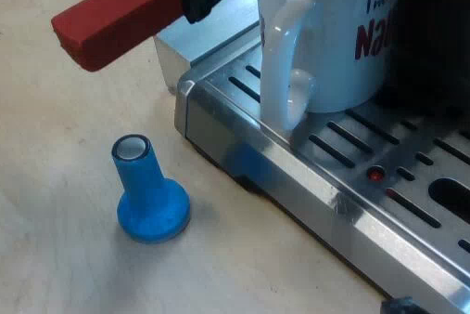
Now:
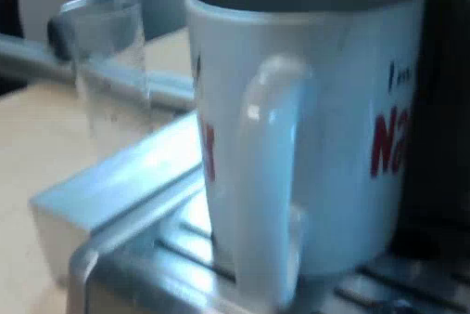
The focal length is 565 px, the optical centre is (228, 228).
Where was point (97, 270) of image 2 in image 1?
[193, 91]
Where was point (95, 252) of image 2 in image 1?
[193, 81]
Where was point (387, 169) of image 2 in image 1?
[368, 54]
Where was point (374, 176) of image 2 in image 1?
[357, 58]
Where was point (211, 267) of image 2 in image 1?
[259, 100]
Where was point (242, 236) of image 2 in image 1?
[265, 98]
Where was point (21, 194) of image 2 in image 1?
hidden
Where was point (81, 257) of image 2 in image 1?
[184, 82]
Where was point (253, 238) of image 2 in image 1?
[270, 100]
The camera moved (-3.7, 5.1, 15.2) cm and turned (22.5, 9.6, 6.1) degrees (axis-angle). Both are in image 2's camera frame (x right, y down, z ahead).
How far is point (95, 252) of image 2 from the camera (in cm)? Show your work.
Match in image 1: (193, 81)
Lens distortion: small
Without the rotation = (193, 81) rotated by (-22.5, -9.6, -6.1) degrees = (93, 316)
Disparity in y = 316 − 252 = 64 px
Pixels from centre = 316 − 228 = 88 px
Depth = (focal length × move down − pixels from centre × move ahead) ÷ disparity = (565 × 5.1 − 88 × 15.2) ÷ 64 = (2881.5 − 1337.6) ÷ 64 = 1543.9 ÷ 64 = 24.1 cm
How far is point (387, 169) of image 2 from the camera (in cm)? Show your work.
Match in image 1: (368, 54)
Lens distortion: small
Without the rotation = (368, 54) rotated by (-22.5, -9.6, -6.1) degrees = (259, 275)
Disparity in x = 259 − 387 = -128 px
Pixels from centre = 259 − 228 = 31 px
Depth = (focal length × move right − pixels from centre × move ahead) ÷ disparity = (565 × (-3.7) − 31 × 15.2) ÷ (-128) = (-2090.5 − 471.2) ÷ (-128) = -2561.7 ÷ (-128) = 20.0 cm
